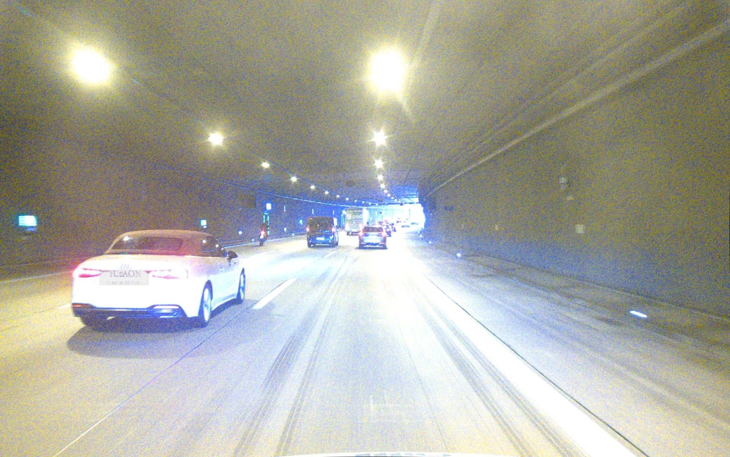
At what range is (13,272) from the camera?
56.6 feet

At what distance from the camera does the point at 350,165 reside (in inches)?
1580

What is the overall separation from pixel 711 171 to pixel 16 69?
46.9 feet

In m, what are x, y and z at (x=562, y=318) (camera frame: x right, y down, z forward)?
(3.25, 1.51, 10.42)

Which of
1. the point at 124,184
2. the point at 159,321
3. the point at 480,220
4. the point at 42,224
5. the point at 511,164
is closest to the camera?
the point at 159,321

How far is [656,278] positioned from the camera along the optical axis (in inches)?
450

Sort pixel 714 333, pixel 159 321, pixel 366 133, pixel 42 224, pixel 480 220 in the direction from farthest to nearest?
1. pixel 480 220
2. pixel 366 133
3. pixel 42 224
4. pixel 714 333
5. pixel 159 321

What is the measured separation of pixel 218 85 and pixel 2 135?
7288mm

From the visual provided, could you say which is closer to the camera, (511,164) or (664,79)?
(664,79)

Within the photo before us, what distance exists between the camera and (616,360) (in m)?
7.10

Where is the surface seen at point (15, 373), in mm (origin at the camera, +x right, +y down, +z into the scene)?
(-3638, 1440, 6273)

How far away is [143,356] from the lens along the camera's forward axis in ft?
23.4

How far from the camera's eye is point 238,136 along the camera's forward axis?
25319mm

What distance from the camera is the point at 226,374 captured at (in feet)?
20.6

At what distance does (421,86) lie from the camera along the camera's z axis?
17.3 metres

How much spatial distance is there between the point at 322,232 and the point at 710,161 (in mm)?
31325

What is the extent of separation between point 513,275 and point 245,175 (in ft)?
98.3

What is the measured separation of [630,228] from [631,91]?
260cm

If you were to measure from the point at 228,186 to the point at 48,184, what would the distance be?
83.4 ft

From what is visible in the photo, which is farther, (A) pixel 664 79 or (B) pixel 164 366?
(A) pixel 664 79

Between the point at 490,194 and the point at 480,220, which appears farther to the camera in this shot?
the point at 480,220

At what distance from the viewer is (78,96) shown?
56.0 feet

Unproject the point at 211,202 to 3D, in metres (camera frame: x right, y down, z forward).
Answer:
(-10.78, -1.44, 41.64)
